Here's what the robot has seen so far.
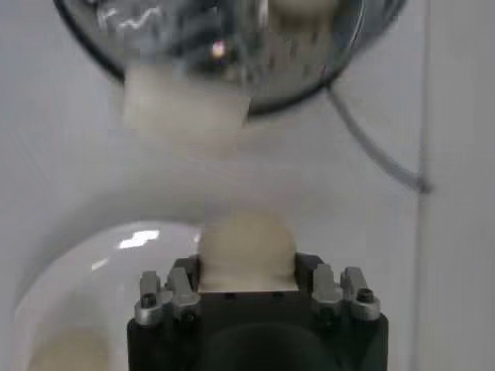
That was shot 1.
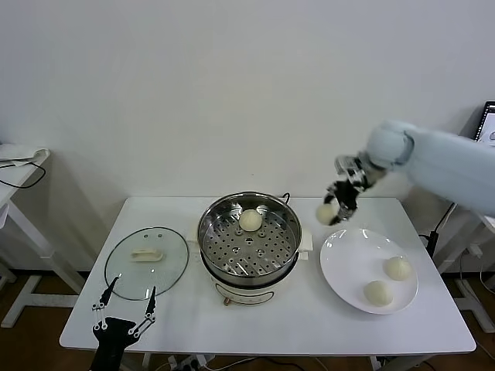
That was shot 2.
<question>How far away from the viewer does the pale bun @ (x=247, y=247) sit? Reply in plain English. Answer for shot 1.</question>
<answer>It's roughly 221 millimeters from the lens.</answer>
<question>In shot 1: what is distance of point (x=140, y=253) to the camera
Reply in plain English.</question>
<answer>It's 377 millimeters away.</answer>
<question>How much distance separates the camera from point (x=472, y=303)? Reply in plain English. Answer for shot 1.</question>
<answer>That's 469 millimeters.</answer>
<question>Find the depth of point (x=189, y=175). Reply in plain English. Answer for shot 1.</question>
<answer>Close to 417 millimeters.</answer>
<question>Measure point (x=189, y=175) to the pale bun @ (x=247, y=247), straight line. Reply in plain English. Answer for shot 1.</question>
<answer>Straight line: 215 millimeters.</answer>
